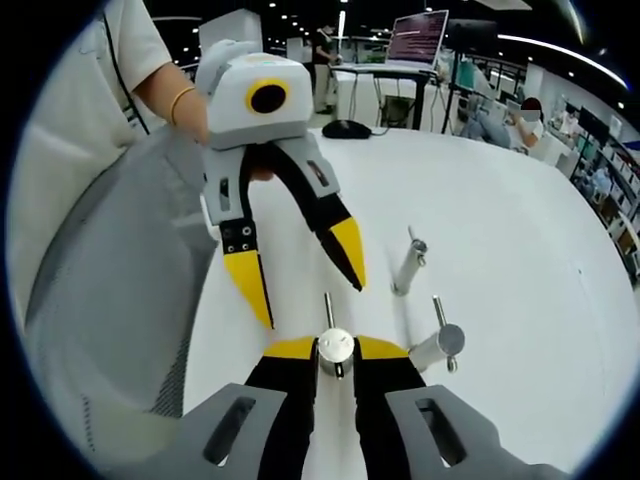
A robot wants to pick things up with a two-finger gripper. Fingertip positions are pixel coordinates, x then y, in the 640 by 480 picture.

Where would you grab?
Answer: [[392, 277], [426, 266]]

